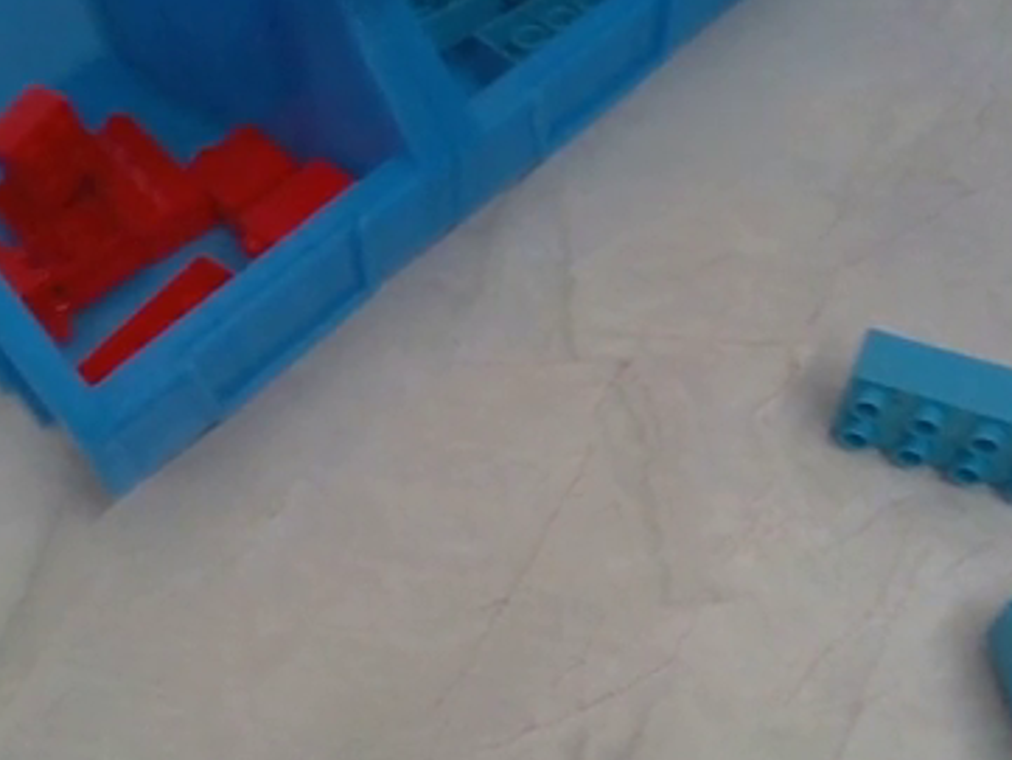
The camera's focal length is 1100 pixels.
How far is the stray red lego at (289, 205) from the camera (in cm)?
40.2
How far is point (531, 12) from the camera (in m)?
0.441
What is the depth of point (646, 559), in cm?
33.0
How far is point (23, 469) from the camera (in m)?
0.384
